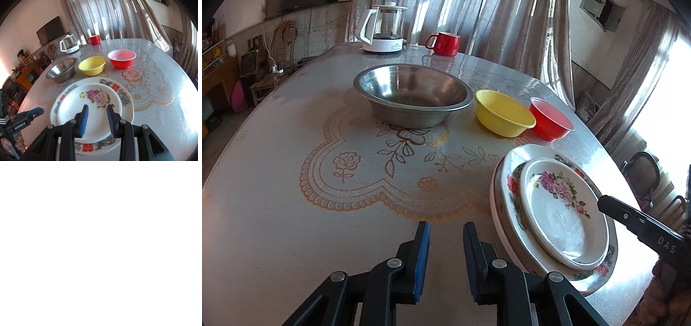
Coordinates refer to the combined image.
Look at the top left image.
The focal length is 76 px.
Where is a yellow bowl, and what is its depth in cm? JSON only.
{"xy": [92, 64], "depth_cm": 34.4}
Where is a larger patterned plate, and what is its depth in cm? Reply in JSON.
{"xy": [125, 97], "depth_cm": 15.8}
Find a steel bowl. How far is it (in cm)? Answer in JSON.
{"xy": [61, 69], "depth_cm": 37.1}
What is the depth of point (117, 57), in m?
0.321
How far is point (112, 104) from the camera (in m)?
0.169
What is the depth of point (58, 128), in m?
0.068
